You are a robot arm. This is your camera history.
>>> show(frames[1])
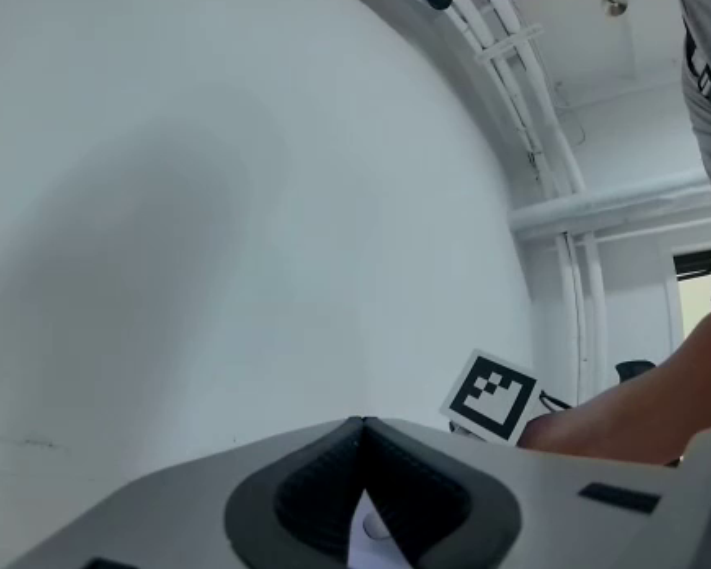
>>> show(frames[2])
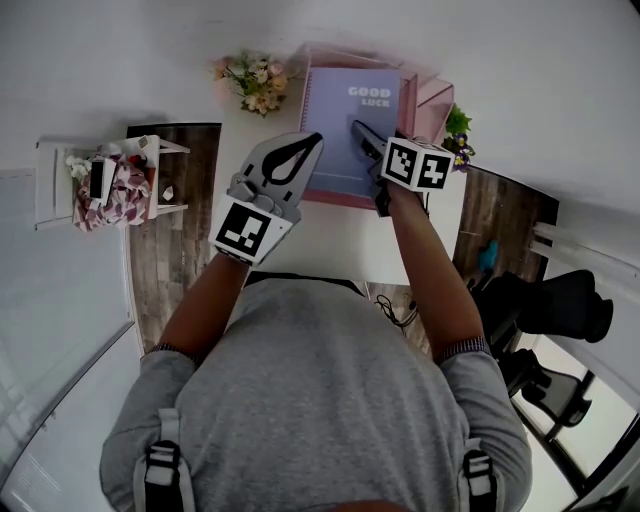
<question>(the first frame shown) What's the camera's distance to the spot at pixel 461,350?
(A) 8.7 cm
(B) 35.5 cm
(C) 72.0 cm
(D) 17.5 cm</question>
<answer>(C) 72.0 cm</answer>
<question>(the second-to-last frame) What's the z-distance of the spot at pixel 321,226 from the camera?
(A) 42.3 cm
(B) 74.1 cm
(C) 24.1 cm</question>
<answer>(A) 42.3 cm</answer>
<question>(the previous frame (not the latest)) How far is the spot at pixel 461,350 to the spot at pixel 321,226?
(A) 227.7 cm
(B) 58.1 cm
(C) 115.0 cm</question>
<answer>(B) 58.1 cm</answer>
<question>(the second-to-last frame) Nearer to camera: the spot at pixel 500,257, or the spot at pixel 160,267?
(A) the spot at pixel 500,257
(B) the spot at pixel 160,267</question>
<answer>(B) the spot at pixel 160,267</answer>
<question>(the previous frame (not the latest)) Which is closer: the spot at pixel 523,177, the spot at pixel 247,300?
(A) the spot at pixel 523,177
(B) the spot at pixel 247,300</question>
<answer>(B) the spot at pixel 247,300</answer>
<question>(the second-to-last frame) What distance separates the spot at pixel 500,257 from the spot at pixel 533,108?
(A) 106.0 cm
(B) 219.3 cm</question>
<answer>(A) 106.0 cm</answer>
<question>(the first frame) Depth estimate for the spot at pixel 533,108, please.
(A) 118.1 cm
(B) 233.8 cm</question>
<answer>(A) 118.1 cm</answer>
